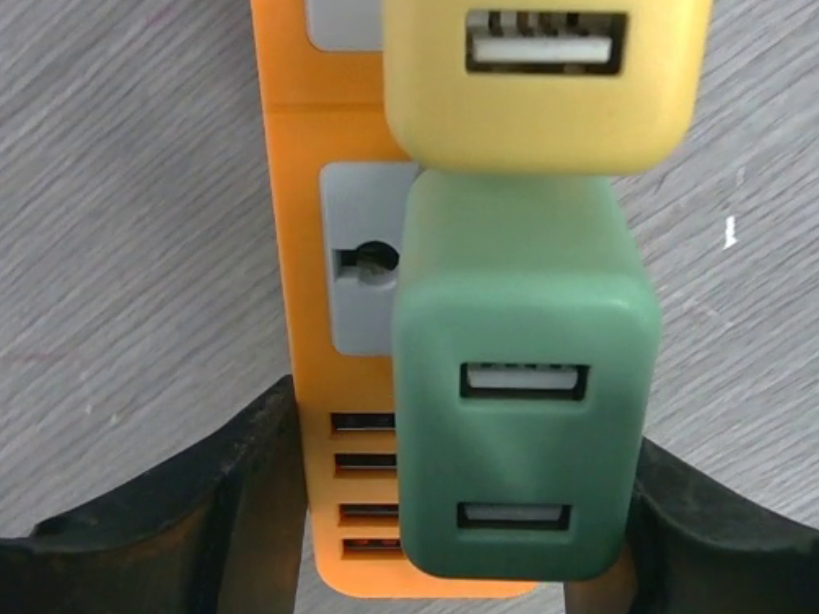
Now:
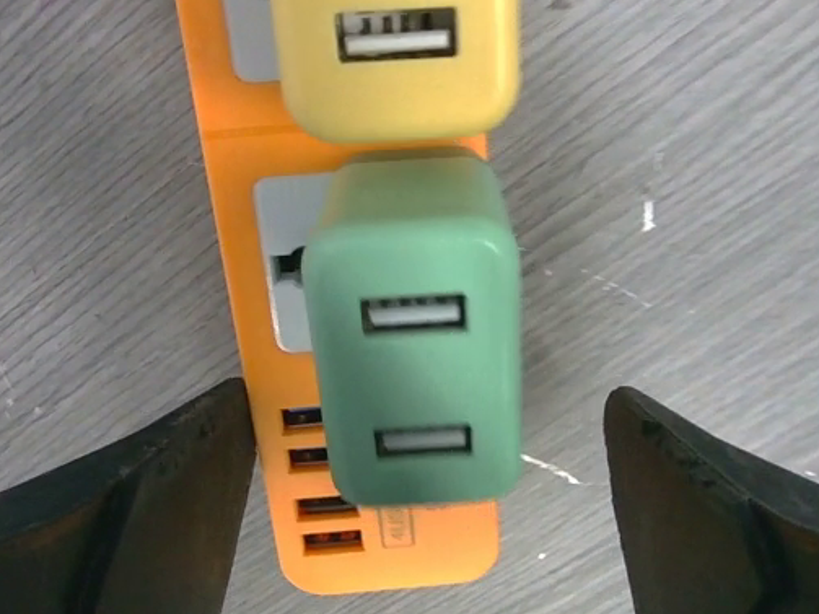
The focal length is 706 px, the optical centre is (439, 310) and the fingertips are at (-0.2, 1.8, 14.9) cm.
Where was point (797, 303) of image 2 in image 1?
out of view
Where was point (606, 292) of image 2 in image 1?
[686, 310]
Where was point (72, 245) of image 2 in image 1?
[158, 253]
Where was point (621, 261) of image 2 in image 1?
[701, 278]
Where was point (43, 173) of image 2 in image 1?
[136, 183]
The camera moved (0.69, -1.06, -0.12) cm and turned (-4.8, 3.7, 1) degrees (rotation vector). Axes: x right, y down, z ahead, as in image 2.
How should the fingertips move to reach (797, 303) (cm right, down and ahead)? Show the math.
Match in image 1: out of view, so can't triangulate
Depth ≈ 17.0 cm
Right of the camera = (x - centre x) · depth / focal length = (797 - 439) · 17.0 / 706 = 8.6 cm
Down from the camera = (y - centre y) · depth / focal length = (303 - 310) · 17.0 / 706 = -0.2 cm
Offset = (right, down, depth) - fingertips = (8.6, -0.2, 17.0) - (-0.2, 1.8, 14.9) = (8.8, -2.0, 2.1) cm
Would closing now pinch that exact spot? no
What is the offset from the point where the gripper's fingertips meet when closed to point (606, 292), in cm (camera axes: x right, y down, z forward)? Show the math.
Match in image 1: (686, 310)
Lens distortion: small
Corrected for the turn = (686, 310) rotated by (4.8, -3.7, -1) degrees = (636, 247)
Parallax in y = 247 - 292 = -45 px
Pixels from centre = 247 - 310 = -63 px
Depth = (focal length · move down - pixels from centre · move ahead) / parallax = (706 · (-1.06) - (-63) · (-0.12)) / (-45) = (-748.36 - 7.56) / (-45) = -755.92 / (-45) = 16.8 cm
Right of the camera = (x - centre x) · depth / focal length = (606 - 439) · 16.8 / 706 = 4.0 cm
Down from the camera = (y - centre y) · depth / focal length = (292 - 310) · 16.8 / 706 = -0.4 cm
Offset = (right, down, depth) - fingertips = (4.0, -0.4, 16.8) - (-0.2, 1.8, 14.9) = (4.2, -2.2, 1.9) cm
Would closing now pinch that exact spot? no
